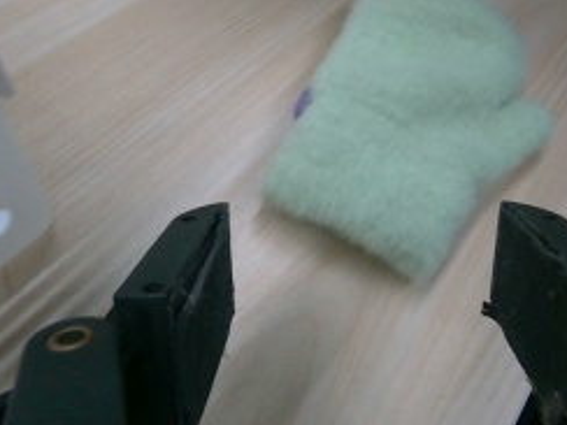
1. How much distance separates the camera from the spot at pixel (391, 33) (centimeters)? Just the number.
17.4
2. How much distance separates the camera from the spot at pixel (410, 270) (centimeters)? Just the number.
15.3
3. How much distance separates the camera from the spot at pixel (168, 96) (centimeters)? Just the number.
17.6
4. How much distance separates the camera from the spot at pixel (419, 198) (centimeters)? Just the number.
15.6
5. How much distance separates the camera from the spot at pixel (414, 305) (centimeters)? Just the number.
15.0
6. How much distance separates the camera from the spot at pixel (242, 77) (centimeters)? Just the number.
18.3
